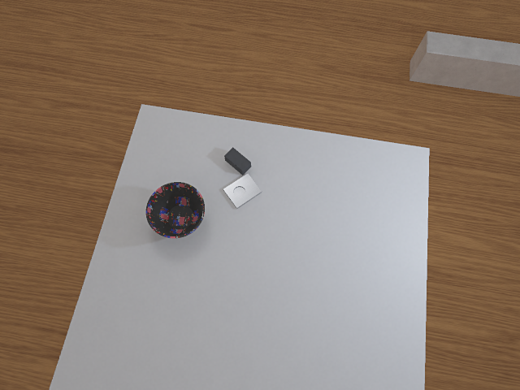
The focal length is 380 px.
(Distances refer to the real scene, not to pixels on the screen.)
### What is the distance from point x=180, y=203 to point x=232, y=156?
approximately 18.1 cm

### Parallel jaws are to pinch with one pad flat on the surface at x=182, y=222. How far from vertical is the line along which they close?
approximately 0 degrees

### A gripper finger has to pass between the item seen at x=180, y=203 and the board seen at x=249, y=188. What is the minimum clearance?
approximately 7.4 cm

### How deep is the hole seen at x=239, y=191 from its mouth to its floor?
approximately 0.7 cm

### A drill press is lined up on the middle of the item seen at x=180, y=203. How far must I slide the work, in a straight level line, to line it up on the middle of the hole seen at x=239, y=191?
approximately 16.2 cm

